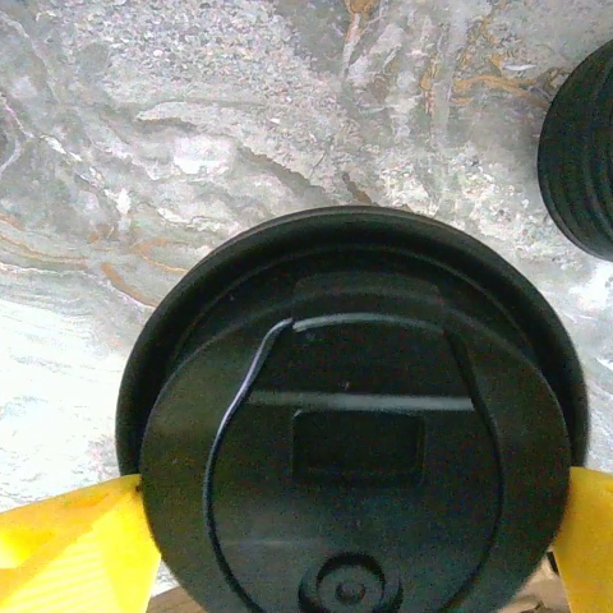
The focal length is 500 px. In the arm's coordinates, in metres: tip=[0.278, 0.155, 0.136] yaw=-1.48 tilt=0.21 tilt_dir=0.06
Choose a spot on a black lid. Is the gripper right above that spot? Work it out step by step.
Black lid: at (349, 422)
Spot straight below the gripper: (356, 495)
Gap right in the picture ≈ -0.001 m
Gap up in the picture ≈ 0.020 m
Picture right, in the arm's axes = (cos(yaw), sin(yaw)) = (cos(-1.48), sin(-1.48)) = (0.091, -0.996)
Picture up, in the arm's axes = (-sin(yaw), cos(yaw)) = (0.996, 0.091)
Move = gap right × picture right + gap up × picture up = -0.001 × (0.091, -0.996) + 0.020 × (0.996, 0.091) = (0.020, 0.003) m
Goal = tip + move = (0.278, 0.155) + (0.020, 0.003) = (0.298, 0.158) m
Length of the move = √(0.020² + 0.003²) = 0.02022 m
Lined up (within 0.02 m)? 0.02022 ≥ 0.02, so no
